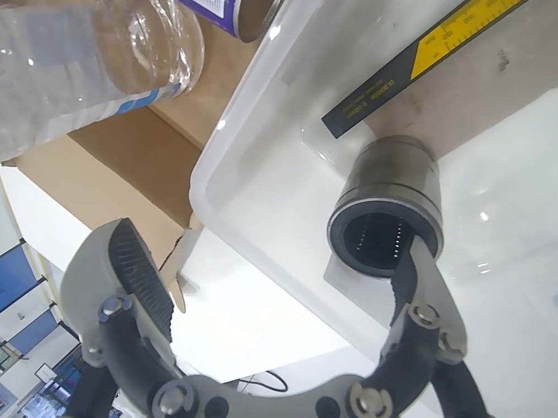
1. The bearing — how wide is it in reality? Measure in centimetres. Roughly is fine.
About 5cm.
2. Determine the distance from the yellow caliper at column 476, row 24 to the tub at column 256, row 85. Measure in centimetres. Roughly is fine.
It comes to 11cm.
